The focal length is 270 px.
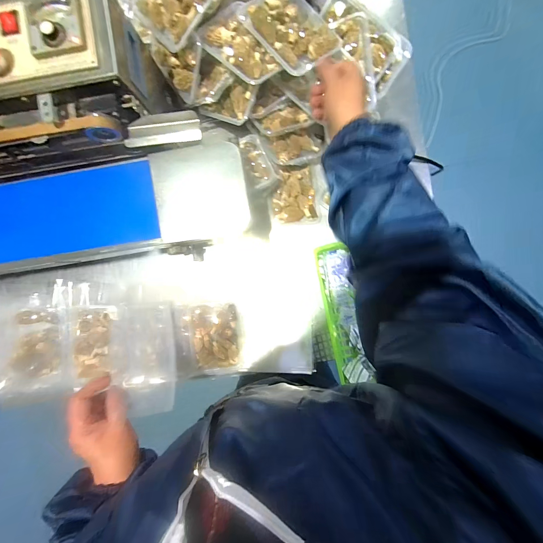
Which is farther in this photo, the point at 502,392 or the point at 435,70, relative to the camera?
the point at 435,70

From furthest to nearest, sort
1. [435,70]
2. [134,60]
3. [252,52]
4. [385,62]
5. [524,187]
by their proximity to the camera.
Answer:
1. [435,70]
2. [524,187]
3. [385,62]
4. [252,52]
5. [134,60]

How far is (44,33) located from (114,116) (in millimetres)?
110

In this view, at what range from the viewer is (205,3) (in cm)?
43.3

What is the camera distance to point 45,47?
361 mm

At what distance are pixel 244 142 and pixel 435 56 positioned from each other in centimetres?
131.6

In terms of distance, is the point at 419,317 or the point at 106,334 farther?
the point at 106,334

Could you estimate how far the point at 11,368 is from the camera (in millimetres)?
585

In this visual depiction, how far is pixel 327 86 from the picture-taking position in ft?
1.25

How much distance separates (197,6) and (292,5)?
0.16 m

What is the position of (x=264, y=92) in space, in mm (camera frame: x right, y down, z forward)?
(-14, -367, 552)

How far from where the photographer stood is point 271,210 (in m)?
0.59

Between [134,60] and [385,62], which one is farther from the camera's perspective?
[385,62]

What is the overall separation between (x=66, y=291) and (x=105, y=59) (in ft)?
1.47

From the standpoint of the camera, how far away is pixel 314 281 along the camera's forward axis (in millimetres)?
617

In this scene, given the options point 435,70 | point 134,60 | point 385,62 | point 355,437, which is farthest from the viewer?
point 435,70

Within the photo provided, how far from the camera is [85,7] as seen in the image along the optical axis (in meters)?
0.36

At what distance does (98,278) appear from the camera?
0.64 m

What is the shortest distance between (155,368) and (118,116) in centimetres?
48.5

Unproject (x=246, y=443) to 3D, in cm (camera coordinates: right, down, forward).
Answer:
(-2.1, 14.5, 22.8)

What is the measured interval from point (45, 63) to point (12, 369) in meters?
0.60

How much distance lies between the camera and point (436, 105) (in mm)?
1281

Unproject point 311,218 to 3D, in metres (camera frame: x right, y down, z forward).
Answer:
(0.089, -0.118, 0.603)
